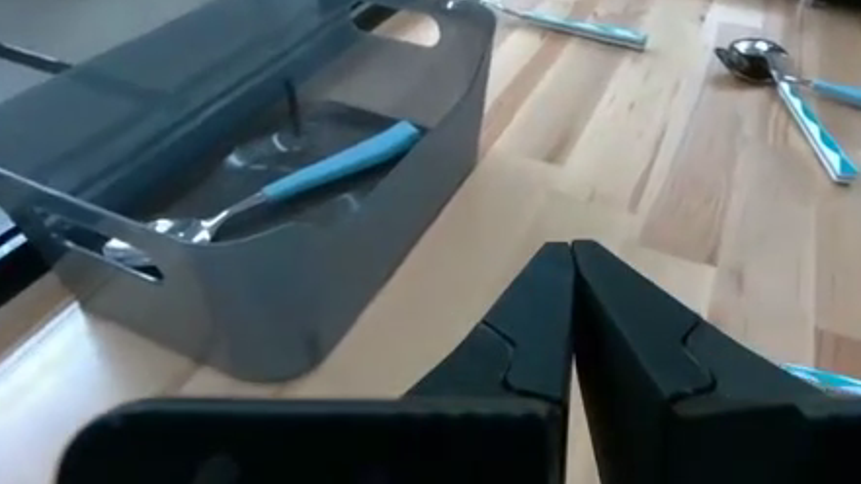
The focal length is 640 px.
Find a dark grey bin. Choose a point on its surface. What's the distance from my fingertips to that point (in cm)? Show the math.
Where the fingertips would meet: pixel (576, 272), depth ≈ 11.0 cm
Dark grey bin: pixel (241, 176), depth ≈ 32.9 cm
Forward = object depth - fingertip depth = 32.9 - 11.0 = 21.9 cm
Right of the fingertips ≈ -15.5 cm
Down from the fingertips ≈ -1.1 cm
Straight-line distance = √(forward² + right² + down²) = √(21.9² + (-15.5)² + (-1.1)²) = 26.9 cm
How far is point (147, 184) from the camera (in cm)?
31.1
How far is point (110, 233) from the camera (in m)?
0.195
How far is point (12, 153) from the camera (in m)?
0.245
